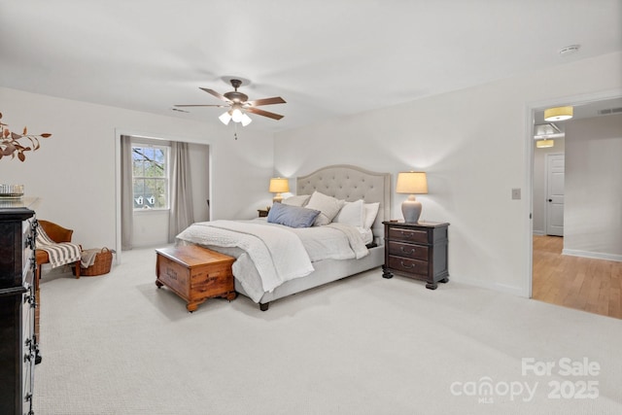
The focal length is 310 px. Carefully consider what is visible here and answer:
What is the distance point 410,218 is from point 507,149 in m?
1.33

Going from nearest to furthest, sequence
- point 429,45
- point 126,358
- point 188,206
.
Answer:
1. point 126,358
2. point 429,45
3. point 188,206

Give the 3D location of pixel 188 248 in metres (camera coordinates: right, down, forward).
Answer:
(-1.47, 0.49, 3.76)

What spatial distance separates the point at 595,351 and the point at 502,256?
1390 mm

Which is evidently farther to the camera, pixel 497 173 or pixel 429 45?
pixel 497 173

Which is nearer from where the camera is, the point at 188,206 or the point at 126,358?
the point at 126,358

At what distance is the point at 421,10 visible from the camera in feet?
7.14

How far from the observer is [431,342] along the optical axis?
2418 millimetres

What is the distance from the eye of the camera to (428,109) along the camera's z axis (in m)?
4.20

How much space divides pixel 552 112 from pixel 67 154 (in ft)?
21.9

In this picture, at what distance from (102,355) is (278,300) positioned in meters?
1.59

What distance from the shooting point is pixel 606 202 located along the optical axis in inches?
207

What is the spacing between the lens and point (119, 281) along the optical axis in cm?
399

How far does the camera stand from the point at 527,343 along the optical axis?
2408mm

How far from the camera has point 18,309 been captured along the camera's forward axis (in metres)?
1.06

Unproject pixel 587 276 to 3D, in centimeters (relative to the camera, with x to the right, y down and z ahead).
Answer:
(371, 93, 421)

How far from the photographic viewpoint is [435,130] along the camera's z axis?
13.6ft

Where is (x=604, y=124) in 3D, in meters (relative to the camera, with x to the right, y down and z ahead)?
(4.99, -1.41, 5.34)

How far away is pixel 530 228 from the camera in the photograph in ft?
11.3

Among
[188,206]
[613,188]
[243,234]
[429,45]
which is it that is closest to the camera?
[429,45]

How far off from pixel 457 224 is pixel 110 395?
3.81 meters

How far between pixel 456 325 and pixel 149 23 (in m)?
3.48
